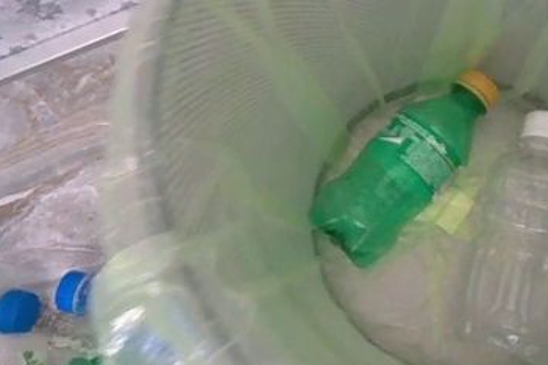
Query: Turned upside down by a half turn, would the image show the green bottle at pixel (x=417, y=153) in its left half?
Result: yes
Query: If the gripper is at the image centre, which way, left or right, must it move in the image to reach the orange cap at pixel (x=473, y=80)?
Result: right
